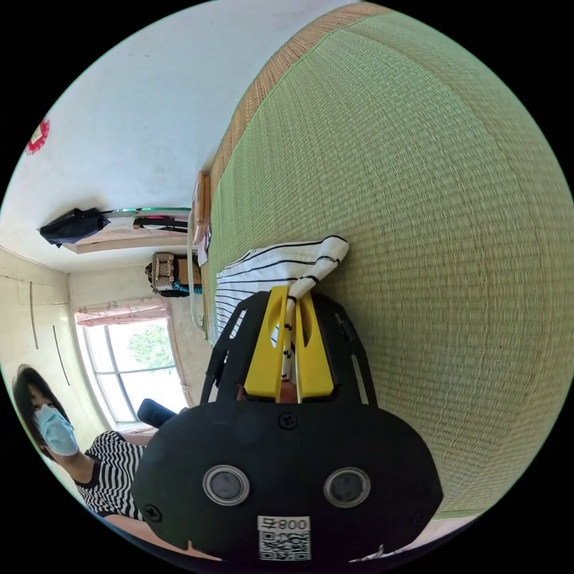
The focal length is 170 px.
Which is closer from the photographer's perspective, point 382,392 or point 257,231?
point 382,392

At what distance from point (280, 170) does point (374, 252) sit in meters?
0.210

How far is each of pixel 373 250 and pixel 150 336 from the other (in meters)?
3.483

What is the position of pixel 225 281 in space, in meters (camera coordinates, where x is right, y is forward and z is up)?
(-0.200, 0.498, 0.032)

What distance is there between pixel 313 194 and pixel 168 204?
1335 millimetres

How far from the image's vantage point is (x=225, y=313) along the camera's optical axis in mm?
523

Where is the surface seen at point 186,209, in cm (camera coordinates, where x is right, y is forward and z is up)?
(-82.0, 109.6, 65.2)

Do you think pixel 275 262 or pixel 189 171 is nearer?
pixel 275 262

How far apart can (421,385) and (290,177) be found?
0.955ft

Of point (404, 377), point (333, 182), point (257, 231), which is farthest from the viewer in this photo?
point (257, 231)

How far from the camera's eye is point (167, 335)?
8.274 feet

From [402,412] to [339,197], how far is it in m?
0.217

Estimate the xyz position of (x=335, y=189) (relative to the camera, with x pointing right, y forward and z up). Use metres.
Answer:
(0.048, 0.157, 0.109)

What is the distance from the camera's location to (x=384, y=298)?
0.130 m

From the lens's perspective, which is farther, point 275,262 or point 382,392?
point 275,262

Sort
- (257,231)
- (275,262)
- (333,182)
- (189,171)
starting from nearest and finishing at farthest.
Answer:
1. (333,182)
2. (275,262)
3. (257,231)
4. (189,171)

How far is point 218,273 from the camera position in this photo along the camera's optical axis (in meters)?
0.608

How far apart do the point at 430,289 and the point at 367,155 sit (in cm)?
13.1

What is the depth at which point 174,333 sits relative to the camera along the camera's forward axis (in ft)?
8.344

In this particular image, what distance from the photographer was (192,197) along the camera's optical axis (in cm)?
96.4

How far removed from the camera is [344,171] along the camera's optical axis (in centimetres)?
14.4

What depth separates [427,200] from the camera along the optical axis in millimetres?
88

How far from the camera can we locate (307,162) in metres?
0.185
